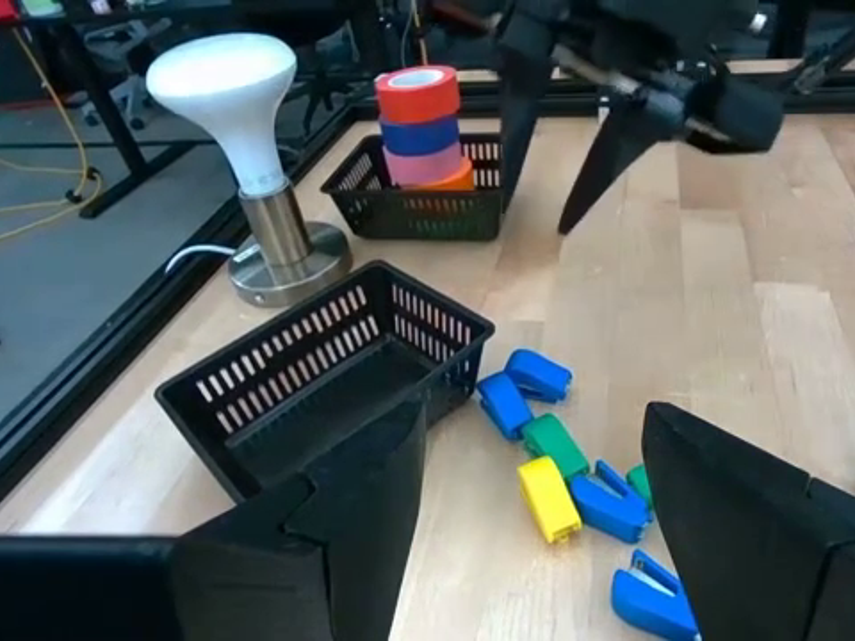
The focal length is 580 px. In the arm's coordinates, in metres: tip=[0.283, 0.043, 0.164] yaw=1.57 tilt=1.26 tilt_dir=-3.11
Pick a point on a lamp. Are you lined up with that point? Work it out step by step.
Lamp: pixel (218, 79)
Going straight down, the gripper lands: below the picture
Offset right in the picture ≈ -0.175 m
Offset up in the picture ≈ 0.303 m
Picture right, in the arm's axes = (cos(yaw), sin(yaw)) = (cos(1.57), sin(1.57)) = (0.001, 1.000)
Picture up, in the arm's axes = (-sin(yaw), cos(yaw)) = (-1.000, 0.001)
Move = offset right × picture right + offset up × picture up = -0.175 × (0.001, 1.000) + 0.303 × (-1.000, 0.001) = (-0.303, -0.175) m
Goal = tip + move = (0.283, 0.043) + (-0.303, -0.175) = (-0.020, -0.132) m
Length of the move = √((-0.303)² + (-0.175)²) = 0.350 m
Lined up (within 0.02 m)? 0.350 ≥ 0.02, so no
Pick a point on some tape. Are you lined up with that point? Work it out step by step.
Tape: pixel (415, 91)
Going straight down, the gripper lands: below the picture
Offset right in the picture ≈ -0.062 m
Offset up in the picture ≈ 0.370 m
Picture right, in the arm's axes = (cos(yaw), sin(yaw)) = (cos(1.57), sin(1.57)) = (0.001, 1.000)
Picture up, in the arm's axes = (-sin(yaw), cos(yaw)) = (-1.000, 0.001)
Move = offset right × picture right + offset up × picture up = -0.062 × (0.001, 1.000) + 0.370 × (-1.000, 0.001) = (-0.370, -0.062) m
Goal = tip + move = (0.283, 0.043) + (-0.370, -0.062) = (-0.087, -0.019) m
Length of the move = √((-0.370)² + (-0.062)²) = 0.375 m
Lined up (within 0.02 m)? 0.375 ≥ 0.02, so no
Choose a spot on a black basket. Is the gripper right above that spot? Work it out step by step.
Black basket: pixel (389, 212)
Going straight down, the gripper lands: below the picture
Offset right in the picture ≈ -0.098 m
Offset up in the picture ≈ 0.366 m
Picture right, in the arm's axes = (cos(yaw), sin(yaw)) = (cos(1.57), sin(1.57)) = (0.001, 1.000)
Picture up, in the arm's axes = (-sin(yaw), cos(yaw)) = (-1.000, 0.001)
Move = offset right × picture right + offset up × picture up = -0.098 × (0.001, 1.000) + 0.366 × (-1.000, 0.001) = (-0.366, -0.098) m
Goal = tip + move = (0.283, 0.043) + (-0.366, -0.098) = (-0.083, -0.055) m
Length of the move = √((-0.366)² + (-0.098)²) = 0.379 m
Lined up (within 0.02 m)? 0.379 ≥ 0.02, so no
